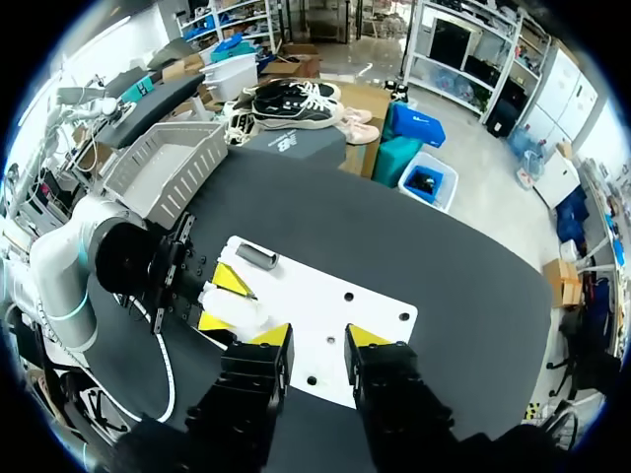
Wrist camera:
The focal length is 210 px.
how far away is the surface at 229,97 from the camera in this shot
[cm] A rough figure will do. Answer: around 118 cm
how much farther is the surface at 428,134 compared to the surface at 348,125
[cm] A rough figure will do. Answer: around 29 cm
What's the distance from my viewpoint to the surface at 460,397 (cm)? A rough figure will do. Answer: around 20 cm
